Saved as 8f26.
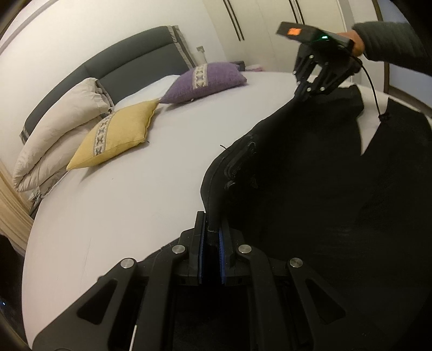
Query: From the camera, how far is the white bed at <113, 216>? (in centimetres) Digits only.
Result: 40.1
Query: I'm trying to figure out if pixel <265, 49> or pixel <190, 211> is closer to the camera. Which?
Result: pixel <190, 211>
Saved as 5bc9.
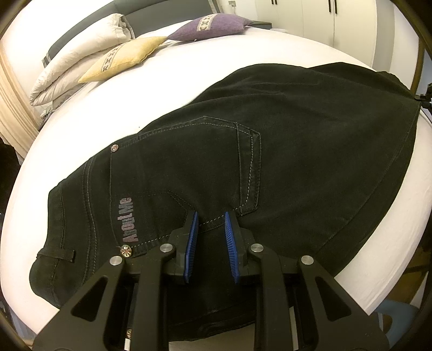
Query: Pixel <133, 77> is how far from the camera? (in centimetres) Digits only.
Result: 50.1
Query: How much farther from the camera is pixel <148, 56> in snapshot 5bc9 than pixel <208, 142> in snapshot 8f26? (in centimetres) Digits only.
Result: 20.3
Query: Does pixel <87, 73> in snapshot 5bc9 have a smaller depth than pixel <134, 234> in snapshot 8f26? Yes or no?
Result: No.
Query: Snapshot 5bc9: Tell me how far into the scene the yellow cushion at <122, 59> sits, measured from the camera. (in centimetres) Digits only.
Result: 57.5
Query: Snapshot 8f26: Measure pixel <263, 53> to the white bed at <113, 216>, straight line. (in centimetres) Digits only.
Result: 239.9
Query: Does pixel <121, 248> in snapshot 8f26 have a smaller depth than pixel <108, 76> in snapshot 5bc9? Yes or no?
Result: Yes.
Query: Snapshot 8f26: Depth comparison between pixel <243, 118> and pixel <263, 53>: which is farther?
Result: pixel <263, 53>
